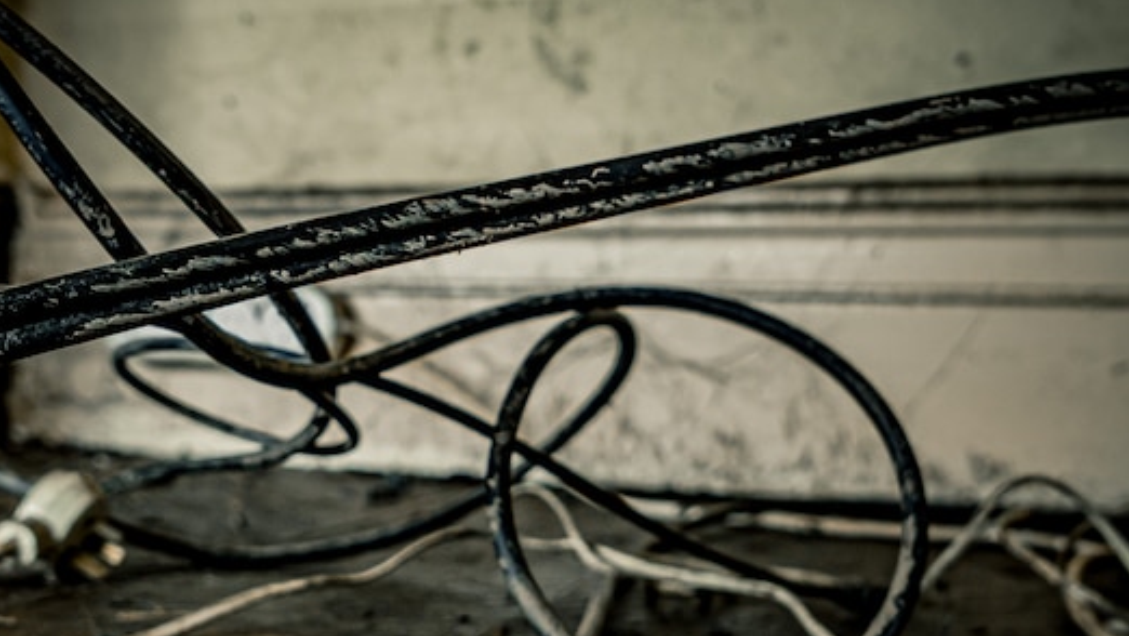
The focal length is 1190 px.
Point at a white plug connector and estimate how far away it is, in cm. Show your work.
Pixel: (63, 528)
Edges: (14, 509), (124, 552)
Span in pixels = sqrt((124 - 14)^2 + (552 - 509)^2) = 118 px
True span: about 4.2 cm
Depth = focal length * true span / span in pixels = 1190 * 4.2 / 118 = 42.4 cm
